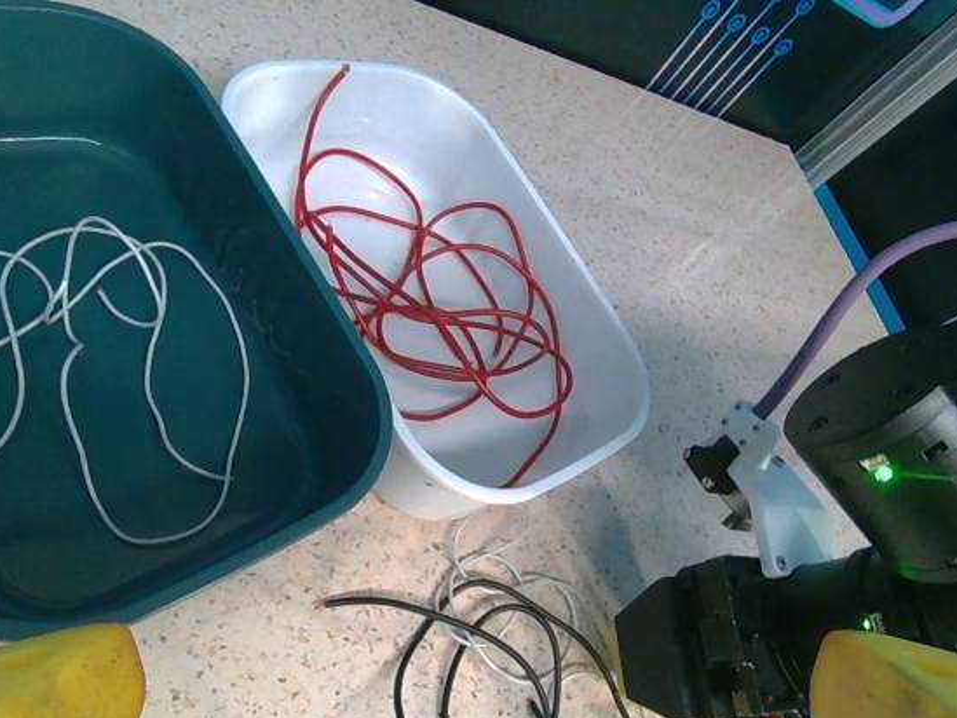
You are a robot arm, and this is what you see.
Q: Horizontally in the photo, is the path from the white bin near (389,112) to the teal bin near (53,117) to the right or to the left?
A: left
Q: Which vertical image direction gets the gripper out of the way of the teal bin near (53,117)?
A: down
